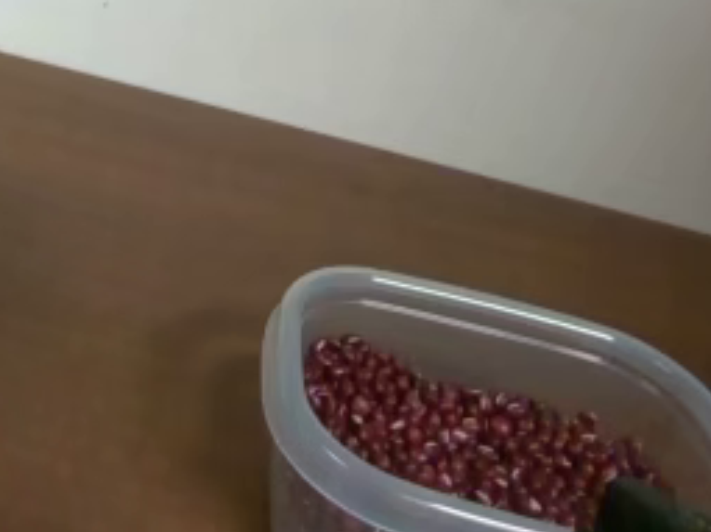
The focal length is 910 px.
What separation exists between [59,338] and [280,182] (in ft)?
0.706

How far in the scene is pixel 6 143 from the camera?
0.484m

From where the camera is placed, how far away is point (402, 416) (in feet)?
1.114

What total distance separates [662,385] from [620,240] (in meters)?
0.295

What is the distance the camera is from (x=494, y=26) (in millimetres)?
603

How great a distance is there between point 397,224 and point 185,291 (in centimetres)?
17.1

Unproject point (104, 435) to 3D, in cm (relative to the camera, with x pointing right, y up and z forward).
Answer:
(-9.4, -6.4, 33.6)

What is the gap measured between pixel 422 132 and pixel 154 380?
32.9 cm

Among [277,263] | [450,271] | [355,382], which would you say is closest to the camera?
[355,382]

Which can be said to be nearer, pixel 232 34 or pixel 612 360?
pixel 612 360

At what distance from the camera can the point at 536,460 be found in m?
0.346

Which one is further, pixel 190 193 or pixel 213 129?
pixel 213 129

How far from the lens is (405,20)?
0.597 m

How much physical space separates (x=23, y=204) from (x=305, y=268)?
5.93 inches

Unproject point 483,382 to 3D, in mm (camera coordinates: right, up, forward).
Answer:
(46, -43, 366)

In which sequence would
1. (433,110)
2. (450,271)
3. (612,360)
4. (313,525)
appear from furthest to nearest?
(433,110), (450,271), (612,360), (313,525)

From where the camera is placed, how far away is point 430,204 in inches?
23.51

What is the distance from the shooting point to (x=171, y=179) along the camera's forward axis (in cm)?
51.2

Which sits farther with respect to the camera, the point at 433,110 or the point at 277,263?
the point at 433,110

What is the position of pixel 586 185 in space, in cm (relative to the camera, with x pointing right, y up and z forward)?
(15.5, 5.8, 67.0)

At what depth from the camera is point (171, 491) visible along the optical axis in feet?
1.071

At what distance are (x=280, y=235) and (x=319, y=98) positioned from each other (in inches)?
6.06

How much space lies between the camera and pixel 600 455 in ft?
1.169
